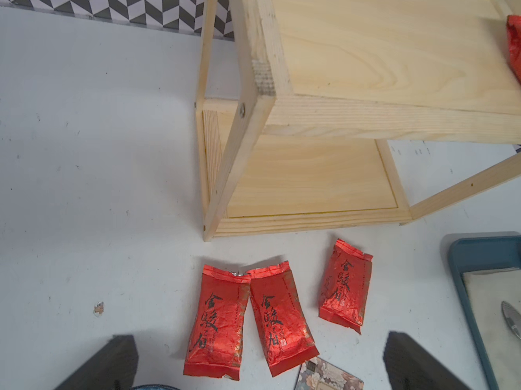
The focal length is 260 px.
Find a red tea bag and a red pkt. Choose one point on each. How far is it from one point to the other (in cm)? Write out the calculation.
Red tea bag: at (344, 288), depth ≈ 31.6 cm
Red pkt: at (216, 343), depth ≈ 26.0 cm
Difference across the image ≈ 15.1 cm
Depth difference = 31.6 - 26.0 = 5.6 cm
Total distance = √(difference across the image² + depth difference²) = √(15.1² + 5.6²) = 16.1 cm
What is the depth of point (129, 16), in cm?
41.2
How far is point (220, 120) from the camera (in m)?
0.37
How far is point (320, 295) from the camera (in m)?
0.33
